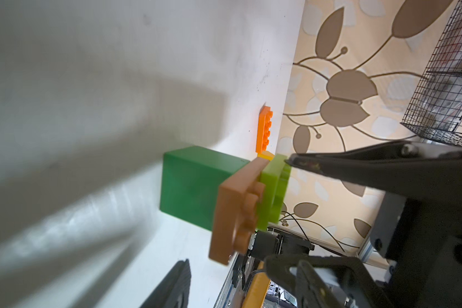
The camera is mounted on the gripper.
Tell the distance of the fingers tips to the dark green brick located at [191, 184]. Measure in inches. Answer in a sentence.
Answer: The gap between the jaw tips and the dark green brick located at [191, 184] is about 1.9 inches.
Is 3.3 inches more than the distance from the fingertips to the brown plate located at [235, 201]? Write 1 for yes and 0 for no.
Answer: 1
